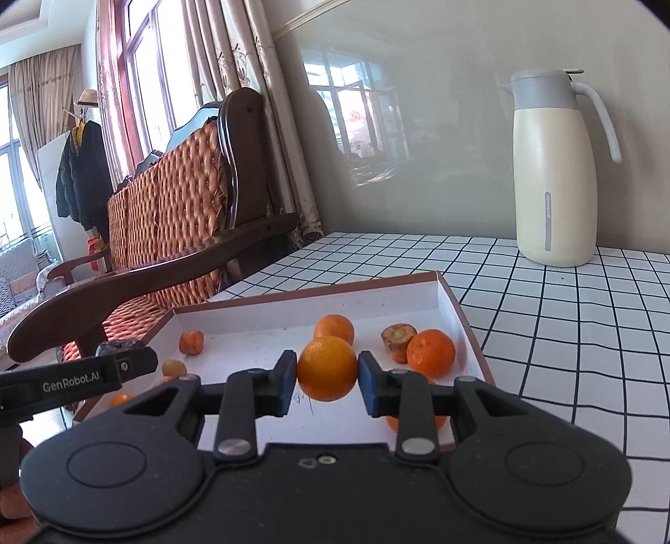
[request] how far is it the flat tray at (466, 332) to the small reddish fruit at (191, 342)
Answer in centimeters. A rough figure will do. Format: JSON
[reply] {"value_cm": 29}
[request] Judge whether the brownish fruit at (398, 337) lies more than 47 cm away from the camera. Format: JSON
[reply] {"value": false}
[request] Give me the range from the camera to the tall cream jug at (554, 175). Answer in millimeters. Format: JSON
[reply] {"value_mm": 303}
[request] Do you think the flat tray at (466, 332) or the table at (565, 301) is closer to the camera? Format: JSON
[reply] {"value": "flat tray"}
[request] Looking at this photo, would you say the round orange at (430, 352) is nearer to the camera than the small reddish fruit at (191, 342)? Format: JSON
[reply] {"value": true}
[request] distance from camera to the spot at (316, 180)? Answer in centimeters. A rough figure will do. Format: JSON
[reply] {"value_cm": 75}
